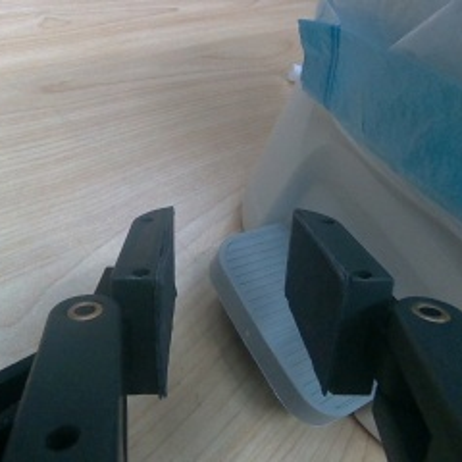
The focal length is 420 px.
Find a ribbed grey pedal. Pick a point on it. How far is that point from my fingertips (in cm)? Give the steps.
Where the fingertips would meet: pixel (230, 259), depth ~ 11.4 cm
Ribbed grey pedal: pixel (258, 293), depth ~ 13.6 cm
Forward = object depth - fingertip depth = 13.6 - 11.4 = 2.2 cm
Right of the fingertips ~ 1.1 cm
Down from the fingertips ~ 1.3 cm
Distance = sqrt(forward**2 + right**2 + down**2) = sqrt(2.2**2 + 1.1**2 + 1.3**2) = 2.8 cm
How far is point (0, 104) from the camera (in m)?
0.198
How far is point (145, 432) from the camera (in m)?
0.131
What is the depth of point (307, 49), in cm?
11.4
